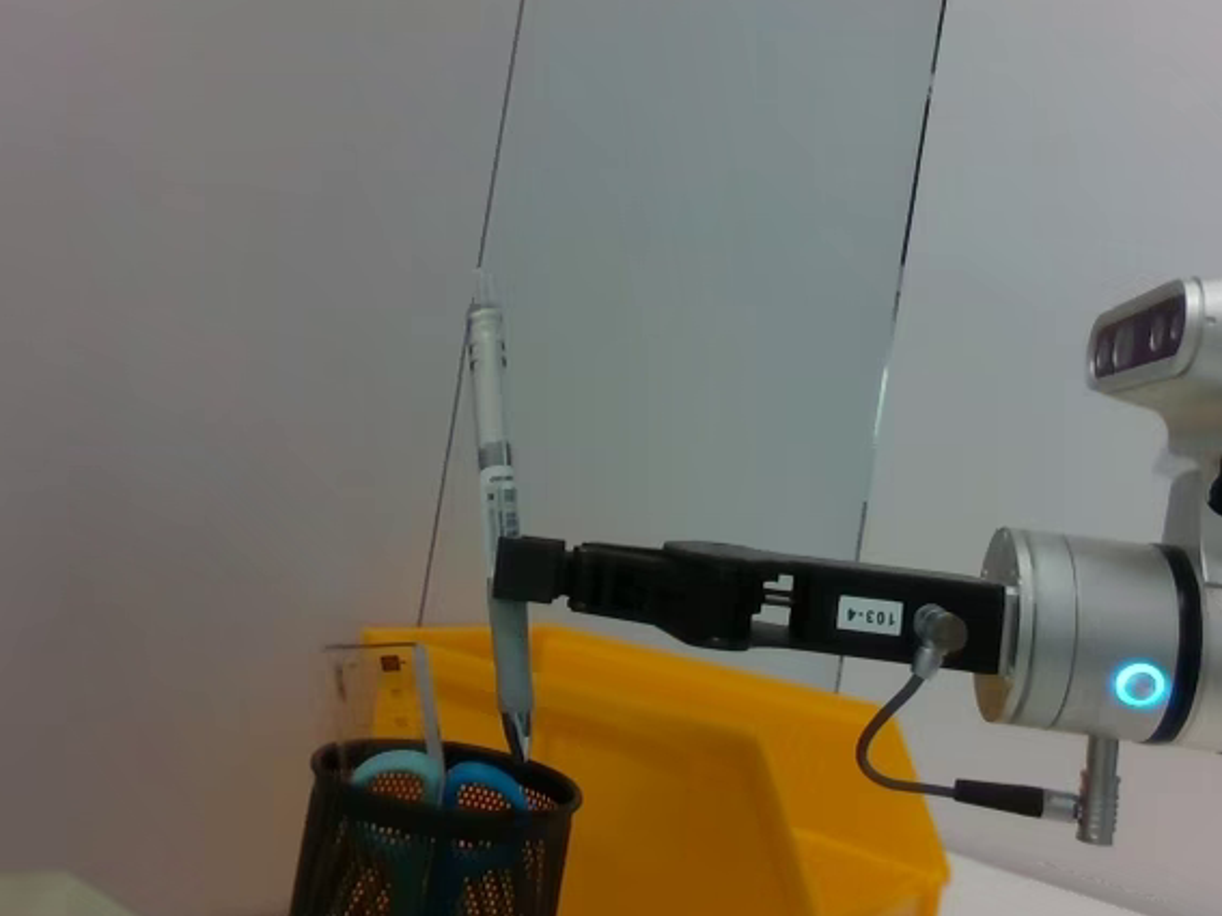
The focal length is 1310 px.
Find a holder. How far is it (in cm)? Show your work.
Location: (436, 852)
Edges: (314, 779), (571, 819)
Apparent size = √((571 − 314)² + (819 − 779)²) = 260 px
Actual size ≈ 7.5 cm
Depth = focal length × actual size ÷ apparent size = 1310 × 7.5 ÷ 260 = 37.8 cm
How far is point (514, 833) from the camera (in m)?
0.367
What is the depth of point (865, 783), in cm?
56.4
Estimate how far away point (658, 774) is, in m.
0.473
